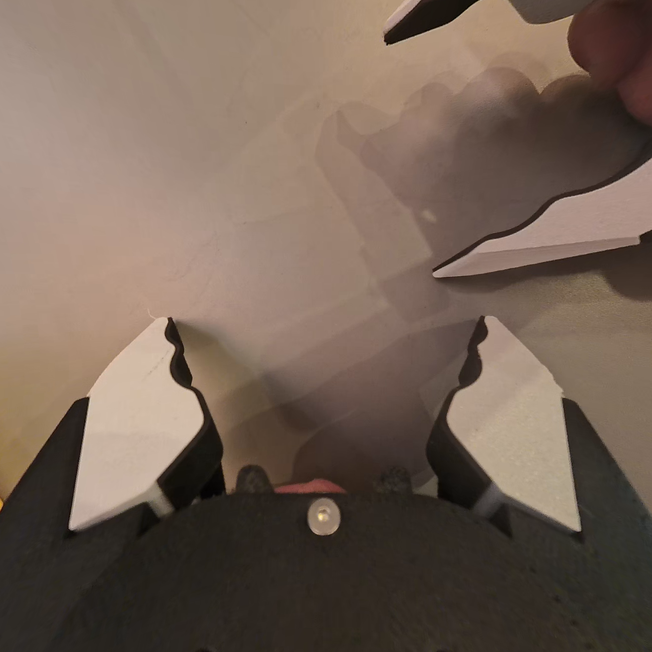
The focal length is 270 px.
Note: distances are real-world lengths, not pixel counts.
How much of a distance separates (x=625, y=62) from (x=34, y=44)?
0.28 m

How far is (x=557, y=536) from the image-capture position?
50mm

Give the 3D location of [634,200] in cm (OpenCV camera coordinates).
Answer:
(9.2, -3.7, 8.1)

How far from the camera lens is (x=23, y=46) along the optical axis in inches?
5.52

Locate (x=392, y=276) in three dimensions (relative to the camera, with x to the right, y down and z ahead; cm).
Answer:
(3.3, -2.4, 13.4)

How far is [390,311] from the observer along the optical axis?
13.3 centimetres

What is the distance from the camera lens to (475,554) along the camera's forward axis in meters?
0.04

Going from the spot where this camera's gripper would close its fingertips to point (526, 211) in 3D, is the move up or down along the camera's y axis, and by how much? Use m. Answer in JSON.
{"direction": "up", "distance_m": 0.046}

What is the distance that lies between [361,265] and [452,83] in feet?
0.34

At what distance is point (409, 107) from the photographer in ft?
0.45

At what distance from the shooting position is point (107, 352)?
5.22 inches

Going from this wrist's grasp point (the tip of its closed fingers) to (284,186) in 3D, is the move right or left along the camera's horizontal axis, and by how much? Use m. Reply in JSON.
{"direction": "left", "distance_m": 0.021}

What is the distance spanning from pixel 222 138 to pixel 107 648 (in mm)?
172

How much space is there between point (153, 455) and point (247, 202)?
0.12 meters

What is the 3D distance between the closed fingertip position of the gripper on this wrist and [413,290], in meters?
0.04

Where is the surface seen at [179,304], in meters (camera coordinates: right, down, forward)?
(-0.072, -0.011, 0.134)

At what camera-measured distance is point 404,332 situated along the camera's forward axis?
13.3 centimetres

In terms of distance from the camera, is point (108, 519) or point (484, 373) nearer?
point (108, 519)

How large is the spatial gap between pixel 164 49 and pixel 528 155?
0.19 m

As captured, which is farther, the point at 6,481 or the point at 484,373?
the point at 6,481

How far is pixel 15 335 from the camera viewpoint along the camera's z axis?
133 millimetres

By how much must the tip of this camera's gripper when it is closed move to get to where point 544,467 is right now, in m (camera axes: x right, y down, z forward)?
(0.048, 0.041, -0.083)

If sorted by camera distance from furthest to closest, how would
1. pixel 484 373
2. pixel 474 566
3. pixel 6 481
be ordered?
pixel 6 481 → pixel 484 373 → pixel 474 566

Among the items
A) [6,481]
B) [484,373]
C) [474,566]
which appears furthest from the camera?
[6,481]

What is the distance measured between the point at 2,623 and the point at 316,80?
201 mm

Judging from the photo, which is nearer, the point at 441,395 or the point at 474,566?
the point at 474,566

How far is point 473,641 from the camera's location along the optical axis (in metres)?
0.04
